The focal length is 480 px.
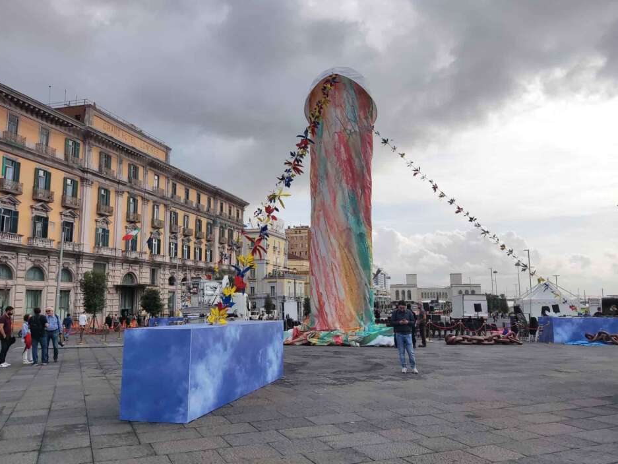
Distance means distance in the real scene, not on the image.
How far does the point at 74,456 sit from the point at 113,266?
42604 mm

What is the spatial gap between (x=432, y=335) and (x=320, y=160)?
39.8ft

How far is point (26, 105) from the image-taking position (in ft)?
116

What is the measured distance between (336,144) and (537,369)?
1171 cm

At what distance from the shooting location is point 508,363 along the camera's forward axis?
1289 cm

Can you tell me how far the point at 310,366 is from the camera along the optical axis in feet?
39.6

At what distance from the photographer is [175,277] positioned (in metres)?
52.9

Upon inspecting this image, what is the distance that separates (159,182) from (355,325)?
38.2 meters

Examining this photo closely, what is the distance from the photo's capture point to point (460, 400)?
7.57 meters

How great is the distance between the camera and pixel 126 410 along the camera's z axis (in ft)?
20.6

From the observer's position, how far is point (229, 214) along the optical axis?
67585 mm

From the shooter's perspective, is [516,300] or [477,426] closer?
[477,426]

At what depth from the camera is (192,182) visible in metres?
57.9

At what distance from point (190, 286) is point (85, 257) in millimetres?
9447

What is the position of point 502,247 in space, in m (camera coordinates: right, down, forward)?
(9.24, 0.75, 23.04)

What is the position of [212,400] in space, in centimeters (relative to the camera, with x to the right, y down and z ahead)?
(-137, 238, 681)

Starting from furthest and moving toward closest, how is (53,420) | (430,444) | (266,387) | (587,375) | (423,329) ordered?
(423,329) → (587,375) → (266,387) → (53,420) → (430,444)

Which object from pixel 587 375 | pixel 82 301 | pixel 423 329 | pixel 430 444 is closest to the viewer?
pixel 430 444

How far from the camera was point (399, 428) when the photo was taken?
592 cm

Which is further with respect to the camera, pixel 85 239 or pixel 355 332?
pixel 85 239

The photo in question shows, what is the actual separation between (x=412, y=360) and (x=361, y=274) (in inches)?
348

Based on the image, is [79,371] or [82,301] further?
[82,301]

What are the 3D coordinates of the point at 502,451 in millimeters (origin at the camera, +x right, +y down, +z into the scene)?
(2013, 2281, 5026)
